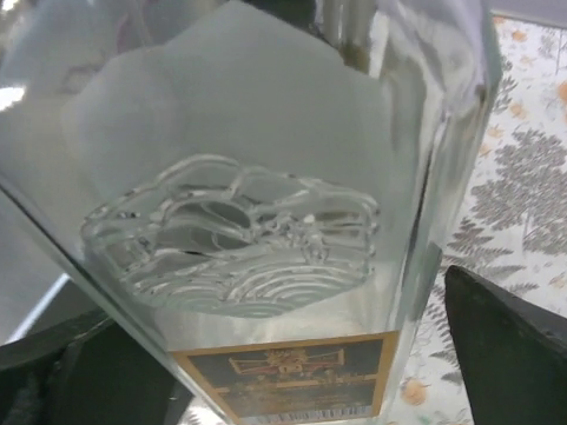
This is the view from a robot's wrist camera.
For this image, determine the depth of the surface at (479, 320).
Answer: 11.5 cm
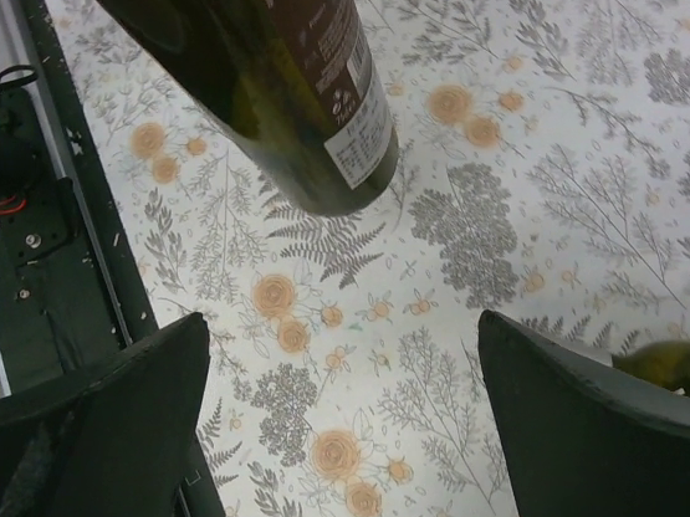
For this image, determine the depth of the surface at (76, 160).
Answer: 51.8 cm
